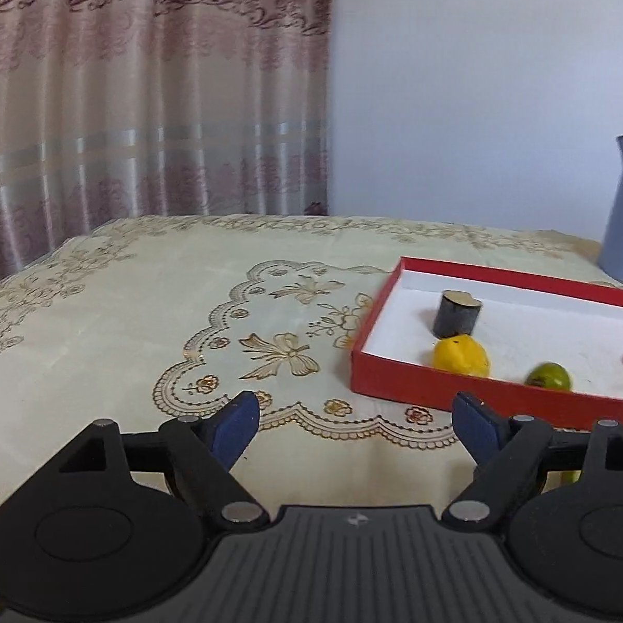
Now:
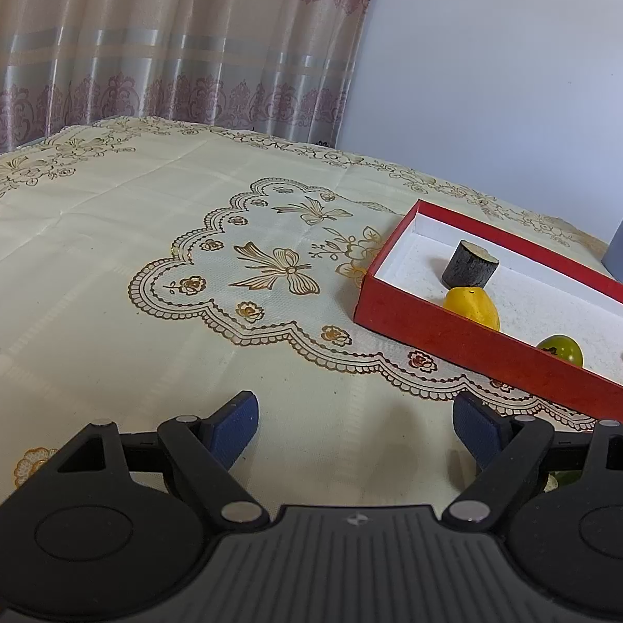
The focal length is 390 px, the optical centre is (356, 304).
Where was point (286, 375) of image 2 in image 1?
[296, 452]
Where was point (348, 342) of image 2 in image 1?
[349, 411]
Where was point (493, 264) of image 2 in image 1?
[476, 307]
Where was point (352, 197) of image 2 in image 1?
[343, 264]
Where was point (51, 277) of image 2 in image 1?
[83, 394]
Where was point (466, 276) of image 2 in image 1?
[453, 324]
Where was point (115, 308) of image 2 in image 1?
[144, 415]
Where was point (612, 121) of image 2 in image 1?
[584, 116]
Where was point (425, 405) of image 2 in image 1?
[424, 455]
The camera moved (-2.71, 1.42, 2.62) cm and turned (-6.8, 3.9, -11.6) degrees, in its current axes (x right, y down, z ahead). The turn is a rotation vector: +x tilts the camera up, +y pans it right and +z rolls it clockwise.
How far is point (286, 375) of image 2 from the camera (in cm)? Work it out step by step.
In image 1: (296, 452)
Lens distortion: too large to triangulate
Depth ≈ 18.6 cm
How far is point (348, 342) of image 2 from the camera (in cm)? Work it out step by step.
In image 1: (349, 411)
Lens distortion: small
Corrected for the turn = (349, 411) rotated by (6.8, -3.9, 11.6) degrees = (307, 357)
Disparity in x = 307 - 348 = -41 px
Pixels from centre = 307 - 356 = -49 px
Depth = (focal length × move right - pixels from centre × move ahead) / disparity = (390 × (-2.71) - (-49) × 2.62) / (-41) = (-1056.9 - (-128.38)) / (-41) = -928.52 / (-41) = 22.6 cm
